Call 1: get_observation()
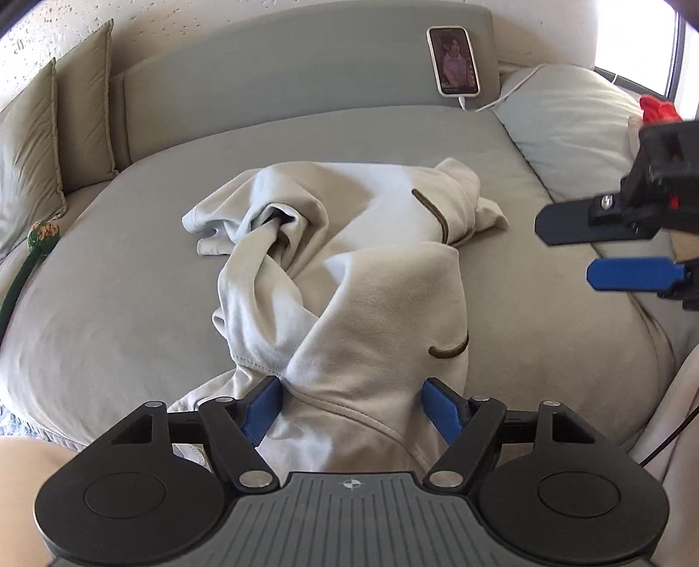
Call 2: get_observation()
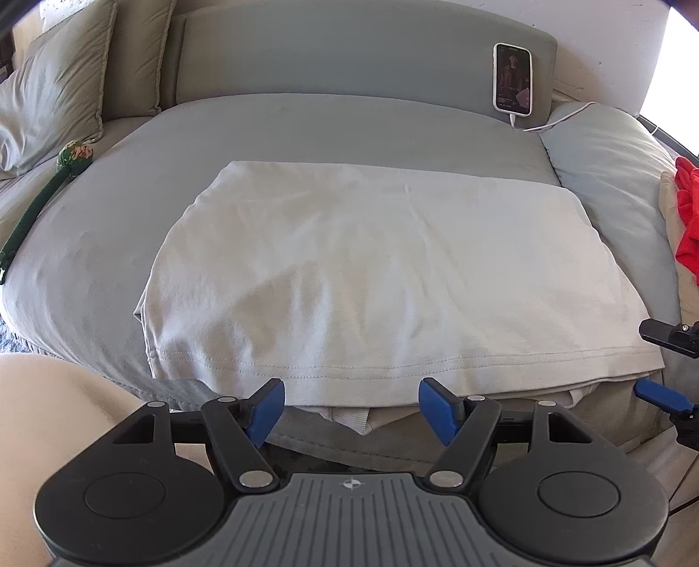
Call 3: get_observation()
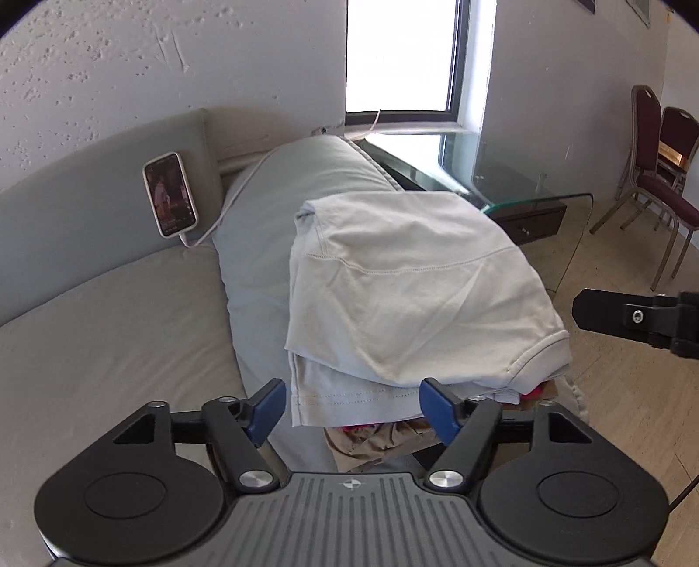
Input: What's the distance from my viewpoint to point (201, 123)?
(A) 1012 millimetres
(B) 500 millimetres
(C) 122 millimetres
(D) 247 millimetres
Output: (B)
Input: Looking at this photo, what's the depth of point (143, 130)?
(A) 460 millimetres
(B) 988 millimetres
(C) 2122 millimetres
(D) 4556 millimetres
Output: (A)
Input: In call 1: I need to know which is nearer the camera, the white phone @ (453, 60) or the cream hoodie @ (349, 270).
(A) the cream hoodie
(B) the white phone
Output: (A)
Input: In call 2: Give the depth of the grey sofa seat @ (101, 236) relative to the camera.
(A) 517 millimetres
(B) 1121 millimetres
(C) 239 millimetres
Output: (C)
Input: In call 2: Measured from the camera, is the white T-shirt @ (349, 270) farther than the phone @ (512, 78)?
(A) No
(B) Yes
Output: (A)
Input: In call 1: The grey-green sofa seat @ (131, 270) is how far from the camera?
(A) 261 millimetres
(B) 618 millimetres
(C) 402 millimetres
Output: (A)
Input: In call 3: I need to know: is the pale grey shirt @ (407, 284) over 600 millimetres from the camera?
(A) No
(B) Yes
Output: (A)
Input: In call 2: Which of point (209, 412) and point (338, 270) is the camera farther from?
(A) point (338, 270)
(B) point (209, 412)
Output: (A)
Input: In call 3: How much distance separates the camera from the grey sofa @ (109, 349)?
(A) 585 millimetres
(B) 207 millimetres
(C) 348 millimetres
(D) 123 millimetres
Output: (C)
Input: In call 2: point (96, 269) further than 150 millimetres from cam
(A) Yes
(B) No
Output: (A)
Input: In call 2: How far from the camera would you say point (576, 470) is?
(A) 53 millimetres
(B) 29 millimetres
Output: (A)
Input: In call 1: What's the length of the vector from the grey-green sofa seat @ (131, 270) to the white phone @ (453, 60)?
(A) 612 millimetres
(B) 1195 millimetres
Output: (A)
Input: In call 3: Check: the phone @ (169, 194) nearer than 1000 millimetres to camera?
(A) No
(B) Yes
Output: (B)
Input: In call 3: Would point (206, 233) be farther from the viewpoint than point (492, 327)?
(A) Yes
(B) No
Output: (A)
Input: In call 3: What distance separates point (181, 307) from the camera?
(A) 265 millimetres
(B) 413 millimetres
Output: (B)
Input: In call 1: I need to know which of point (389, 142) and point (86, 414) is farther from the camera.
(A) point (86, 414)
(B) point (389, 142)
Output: (B)
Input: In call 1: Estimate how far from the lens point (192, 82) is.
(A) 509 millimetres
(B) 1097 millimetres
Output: (A)
